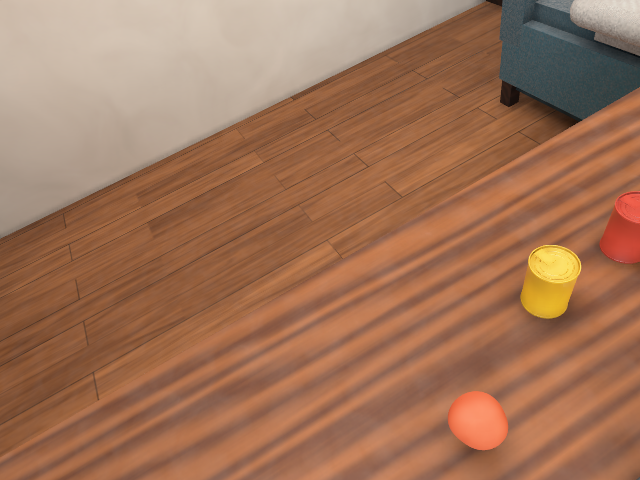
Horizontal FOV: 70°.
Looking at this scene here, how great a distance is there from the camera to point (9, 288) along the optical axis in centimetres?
204.5

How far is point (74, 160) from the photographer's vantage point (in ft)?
7.372

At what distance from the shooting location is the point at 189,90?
2312 mm

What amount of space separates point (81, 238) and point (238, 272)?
2.942ft

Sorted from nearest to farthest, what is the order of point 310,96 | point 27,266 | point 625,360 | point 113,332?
point 625,360 → point 113,332 → point 27,266 → point 310,96

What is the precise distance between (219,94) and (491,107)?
4.534 feet

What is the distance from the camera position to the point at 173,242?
2018 mm

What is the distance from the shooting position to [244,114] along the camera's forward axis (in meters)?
2.542

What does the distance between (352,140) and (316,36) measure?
68.8 cm

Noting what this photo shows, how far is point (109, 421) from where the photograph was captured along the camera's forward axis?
2.120 feet

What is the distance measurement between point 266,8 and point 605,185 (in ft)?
6.522

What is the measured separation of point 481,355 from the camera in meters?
0.596

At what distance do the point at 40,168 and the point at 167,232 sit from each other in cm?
73.7

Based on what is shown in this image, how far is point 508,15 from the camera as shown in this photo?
1.876m

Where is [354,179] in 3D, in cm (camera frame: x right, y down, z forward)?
(15.5, -27.3, 204.0)

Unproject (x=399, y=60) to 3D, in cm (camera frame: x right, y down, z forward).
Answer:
(46.1, -104.1, 262.5)

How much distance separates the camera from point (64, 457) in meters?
0.625

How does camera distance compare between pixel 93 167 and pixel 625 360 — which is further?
pixel 93 167

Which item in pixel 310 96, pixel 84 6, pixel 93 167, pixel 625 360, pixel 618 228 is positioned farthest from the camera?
pixel 310 96

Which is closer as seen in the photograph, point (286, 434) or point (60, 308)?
point (286, 434)

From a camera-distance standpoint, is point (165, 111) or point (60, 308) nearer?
point (60, 308)

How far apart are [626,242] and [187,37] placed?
2.100m

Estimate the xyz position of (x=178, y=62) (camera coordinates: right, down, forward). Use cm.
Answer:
(-68.9, -86.4, 220.4)
